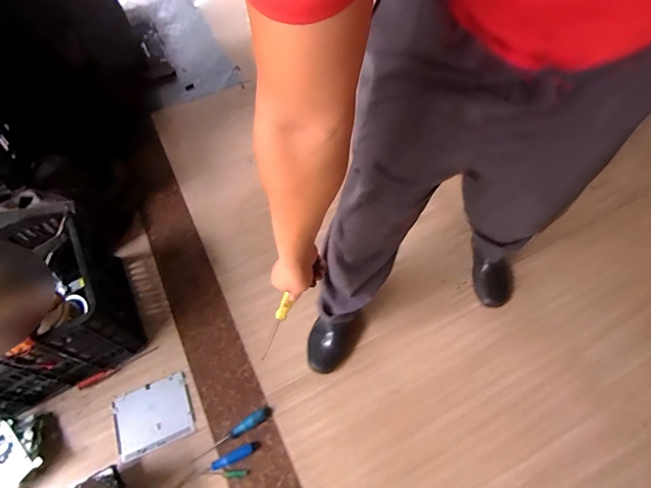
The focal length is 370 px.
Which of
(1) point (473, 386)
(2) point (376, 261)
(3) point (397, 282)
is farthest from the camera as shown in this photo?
(3) point (397, 282)

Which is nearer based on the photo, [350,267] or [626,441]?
[350,267]

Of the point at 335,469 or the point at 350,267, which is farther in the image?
the point at 335,469

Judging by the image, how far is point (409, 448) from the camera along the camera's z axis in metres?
0.946

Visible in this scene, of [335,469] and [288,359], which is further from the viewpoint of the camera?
[288,359]

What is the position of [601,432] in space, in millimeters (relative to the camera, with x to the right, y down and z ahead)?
(707, 485, 950)

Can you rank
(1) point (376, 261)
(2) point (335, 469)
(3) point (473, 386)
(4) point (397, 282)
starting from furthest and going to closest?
(4) point (397, 282) → (3) point (473, 386) → (2) point (335, 469) → (1) point (376, 261)

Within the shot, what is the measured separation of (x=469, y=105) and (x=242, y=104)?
1319 mm

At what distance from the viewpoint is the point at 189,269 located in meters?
1.142

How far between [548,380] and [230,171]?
122.0 cm

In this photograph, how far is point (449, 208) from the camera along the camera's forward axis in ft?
4.102

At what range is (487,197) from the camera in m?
0.691

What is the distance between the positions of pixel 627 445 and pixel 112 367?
1.349m

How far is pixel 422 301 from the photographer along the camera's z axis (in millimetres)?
1114

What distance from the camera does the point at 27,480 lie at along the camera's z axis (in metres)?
0.847

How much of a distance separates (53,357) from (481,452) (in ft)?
3.437

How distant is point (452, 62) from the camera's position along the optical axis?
1.443ft

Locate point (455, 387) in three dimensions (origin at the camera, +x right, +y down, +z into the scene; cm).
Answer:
(35.1, 38.8, 100.2)

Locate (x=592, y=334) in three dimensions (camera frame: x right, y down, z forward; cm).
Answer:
(77.4, 26.4, 107.5)

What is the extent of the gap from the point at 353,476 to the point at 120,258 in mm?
926

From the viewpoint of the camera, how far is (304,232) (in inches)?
19.23

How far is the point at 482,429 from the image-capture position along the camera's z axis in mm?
961

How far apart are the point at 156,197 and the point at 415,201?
1.052m
